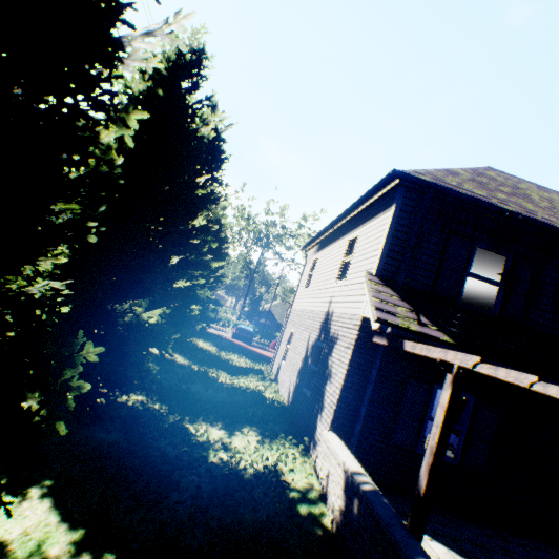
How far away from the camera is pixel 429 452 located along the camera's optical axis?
463 cm

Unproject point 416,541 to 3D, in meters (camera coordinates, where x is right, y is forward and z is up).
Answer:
(1.64, 4.17, -3.16)

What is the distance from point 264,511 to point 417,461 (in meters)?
3.83

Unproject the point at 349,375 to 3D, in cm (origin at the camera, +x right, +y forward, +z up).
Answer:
(156, 774, -219)

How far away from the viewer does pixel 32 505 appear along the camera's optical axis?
5109 mm

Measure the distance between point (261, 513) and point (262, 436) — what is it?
244cm

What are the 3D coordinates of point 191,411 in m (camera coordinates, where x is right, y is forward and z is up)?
(-2.62, 9.84, -3.93)

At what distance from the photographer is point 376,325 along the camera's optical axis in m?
6.49

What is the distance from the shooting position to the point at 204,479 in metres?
6.66

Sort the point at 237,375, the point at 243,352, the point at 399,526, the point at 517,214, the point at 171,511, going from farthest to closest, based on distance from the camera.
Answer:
the point at 243,352 > the point at 237,375 > the point at 517,214 > the point at 171,511 > the point at 399,526

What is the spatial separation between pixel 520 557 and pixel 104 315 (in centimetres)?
1034

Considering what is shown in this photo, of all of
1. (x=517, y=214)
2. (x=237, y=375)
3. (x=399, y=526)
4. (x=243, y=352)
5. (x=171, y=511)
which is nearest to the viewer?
(x=399, y=526)

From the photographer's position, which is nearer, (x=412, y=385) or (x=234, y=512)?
(x=234, y=512)

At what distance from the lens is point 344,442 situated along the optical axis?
762 centimetres

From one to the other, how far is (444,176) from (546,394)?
626 centimetres

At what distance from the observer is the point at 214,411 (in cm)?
1005

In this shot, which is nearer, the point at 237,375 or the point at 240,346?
the point at 237,375

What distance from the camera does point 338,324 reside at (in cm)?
930

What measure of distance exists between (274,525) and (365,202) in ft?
26.0

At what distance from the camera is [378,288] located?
7.55 metres

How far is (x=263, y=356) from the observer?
837 inches

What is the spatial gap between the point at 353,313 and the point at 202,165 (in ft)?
32.2

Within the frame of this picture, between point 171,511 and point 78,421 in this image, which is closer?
point 171,511
